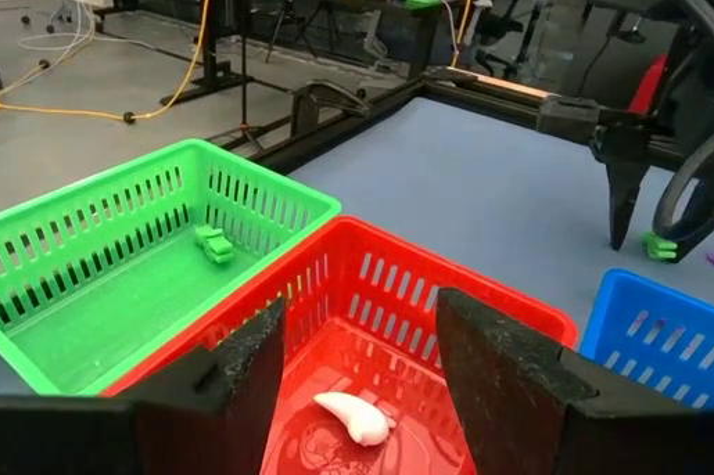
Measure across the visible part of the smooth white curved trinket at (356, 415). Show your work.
Physical size: about 2.8 cm
Edge pixels: (330, 392), (383, 439)
Size in pixels = sqrt((383 - 330)^2 + (439 - 392)^2) = 71 px
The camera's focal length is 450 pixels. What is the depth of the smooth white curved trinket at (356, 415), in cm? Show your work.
Distance = focal length * physical size / size in pixels = 450 * 2.8 / 71 = 17.7 cm
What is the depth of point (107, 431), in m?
0.035
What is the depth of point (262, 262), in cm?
18.8
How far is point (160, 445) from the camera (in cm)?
4.1
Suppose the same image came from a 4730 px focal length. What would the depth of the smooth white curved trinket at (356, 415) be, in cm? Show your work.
Distance = focal length * physical size / size in pixels = 4730 * 2.8 / 71 = 186.5 cm
